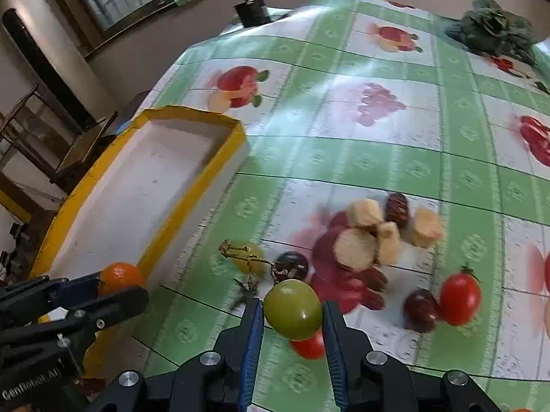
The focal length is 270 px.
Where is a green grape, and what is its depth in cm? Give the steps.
Pixel: (293, 309)
Edges: (273, 286), (313, 335)
Size in pixels = √((313 - 273)² + (335 - 286)²) = 63 px
Physical size ≈ 2.7 cm
Depth = focal length · physical size / size in pixels = 270 · 2.7 / 63 = 11.6 cm
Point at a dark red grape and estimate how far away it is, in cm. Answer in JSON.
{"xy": [420, 309], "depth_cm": 15.3}
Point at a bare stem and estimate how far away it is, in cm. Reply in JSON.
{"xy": [227, 250], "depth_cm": 22.5}
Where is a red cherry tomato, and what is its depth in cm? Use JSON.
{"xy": [460, 298], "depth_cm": 14.6}
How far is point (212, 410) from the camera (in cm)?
6.3
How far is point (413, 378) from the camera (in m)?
0.069
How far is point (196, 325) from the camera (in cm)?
20.8
